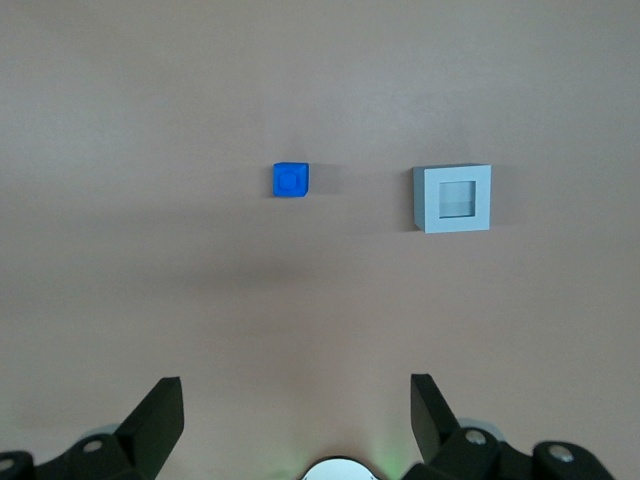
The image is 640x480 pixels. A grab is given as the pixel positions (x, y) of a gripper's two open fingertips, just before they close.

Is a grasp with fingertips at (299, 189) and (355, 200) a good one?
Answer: No

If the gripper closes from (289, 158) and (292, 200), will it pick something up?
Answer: Yes

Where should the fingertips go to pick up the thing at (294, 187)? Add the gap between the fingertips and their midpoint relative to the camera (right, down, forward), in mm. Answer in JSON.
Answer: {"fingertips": [[269, 179], [313, 180]], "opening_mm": 64, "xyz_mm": [-49, -89, 567]}

